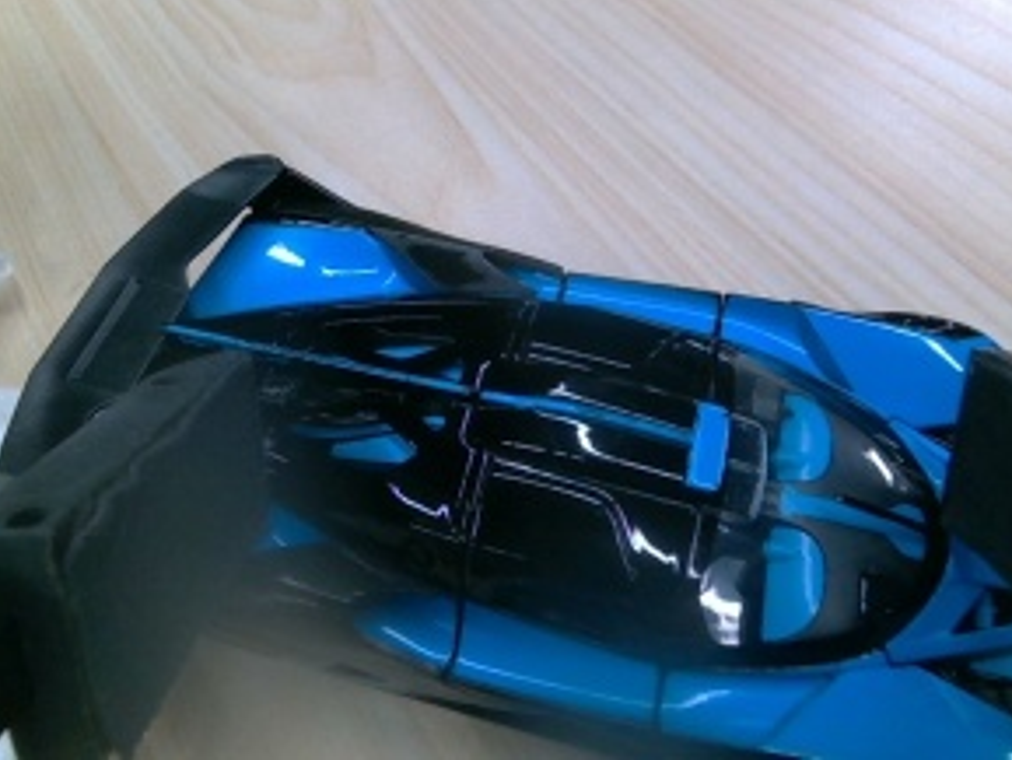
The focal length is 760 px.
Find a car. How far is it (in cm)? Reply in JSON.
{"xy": [604, 471], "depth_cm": 8.9}
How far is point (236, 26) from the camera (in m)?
0.20
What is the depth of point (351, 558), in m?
0.09
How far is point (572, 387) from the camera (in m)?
0.09
